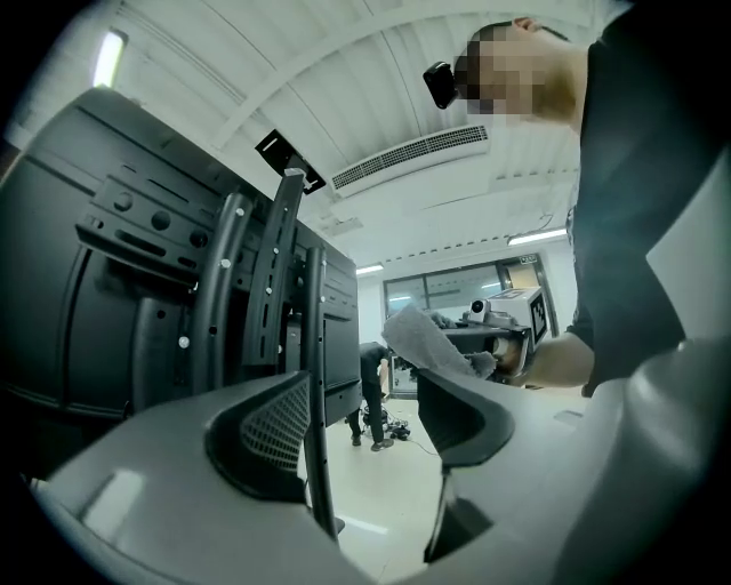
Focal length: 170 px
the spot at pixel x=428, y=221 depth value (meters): 2.46
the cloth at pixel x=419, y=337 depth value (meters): 0.14
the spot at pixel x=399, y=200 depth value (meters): 1.65
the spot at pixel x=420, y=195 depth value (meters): 1.58
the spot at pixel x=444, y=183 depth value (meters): 1.40
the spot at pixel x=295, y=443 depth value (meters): 0.07
